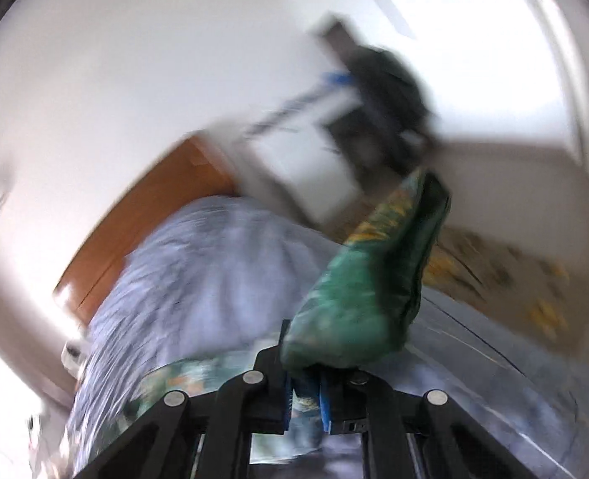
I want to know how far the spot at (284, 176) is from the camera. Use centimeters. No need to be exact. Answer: Approximately 155 cm.
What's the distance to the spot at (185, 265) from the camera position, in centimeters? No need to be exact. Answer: Approximately 117 cm.
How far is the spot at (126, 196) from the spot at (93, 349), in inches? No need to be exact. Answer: Approximately 43 in.
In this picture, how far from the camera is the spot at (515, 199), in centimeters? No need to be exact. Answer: Approximately 89 cm.
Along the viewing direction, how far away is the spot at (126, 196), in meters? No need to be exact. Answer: Approximately 1.54 m.
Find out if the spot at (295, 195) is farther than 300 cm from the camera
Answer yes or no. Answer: No.
